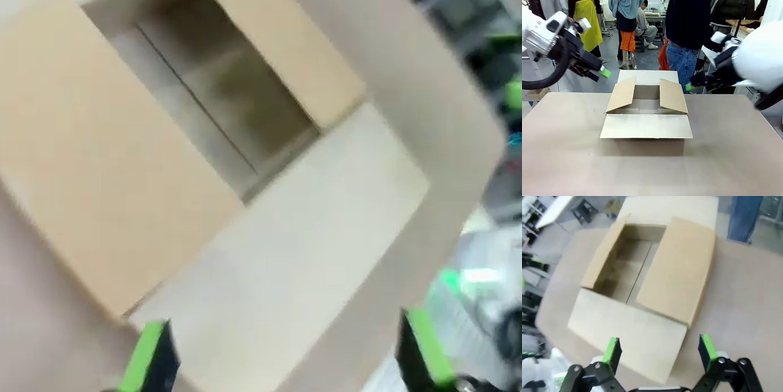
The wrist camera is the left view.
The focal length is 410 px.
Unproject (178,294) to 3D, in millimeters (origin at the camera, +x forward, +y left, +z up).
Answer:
(306, 63, -76)

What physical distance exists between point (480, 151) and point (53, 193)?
72.7 cm

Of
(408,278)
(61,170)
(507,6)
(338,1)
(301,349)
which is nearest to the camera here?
(61,170)

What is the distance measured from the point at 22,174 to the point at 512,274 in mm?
801

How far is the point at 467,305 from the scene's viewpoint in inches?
30.52

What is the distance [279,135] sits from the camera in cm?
50.0

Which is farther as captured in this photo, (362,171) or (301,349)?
(362,171)

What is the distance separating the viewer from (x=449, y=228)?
615mm

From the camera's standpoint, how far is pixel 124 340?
366mm

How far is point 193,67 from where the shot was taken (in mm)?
471

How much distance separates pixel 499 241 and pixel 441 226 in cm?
20.5

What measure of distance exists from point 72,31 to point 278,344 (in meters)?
0.302

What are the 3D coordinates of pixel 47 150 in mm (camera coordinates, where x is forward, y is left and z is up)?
(268, 153, 33)

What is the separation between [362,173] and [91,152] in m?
0.267

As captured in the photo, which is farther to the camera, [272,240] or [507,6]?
[507,6]

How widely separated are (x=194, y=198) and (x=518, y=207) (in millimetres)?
1938

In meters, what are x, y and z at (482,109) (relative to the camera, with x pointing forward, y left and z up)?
(0.757, -0.460, 0.179)

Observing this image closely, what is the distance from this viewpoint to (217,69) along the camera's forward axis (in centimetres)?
48.6

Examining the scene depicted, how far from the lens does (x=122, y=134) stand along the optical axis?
27.7 cm

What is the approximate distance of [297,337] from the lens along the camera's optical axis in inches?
13.52

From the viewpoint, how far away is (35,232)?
1.153 feet

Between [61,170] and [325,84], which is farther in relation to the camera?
[325,84]

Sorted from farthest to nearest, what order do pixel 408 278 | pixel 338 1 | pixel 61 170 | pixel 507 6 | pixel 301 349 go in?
pixel 507 6
pixel 338 1
pixel 408 278
pixel 301 349
pixel 61 170
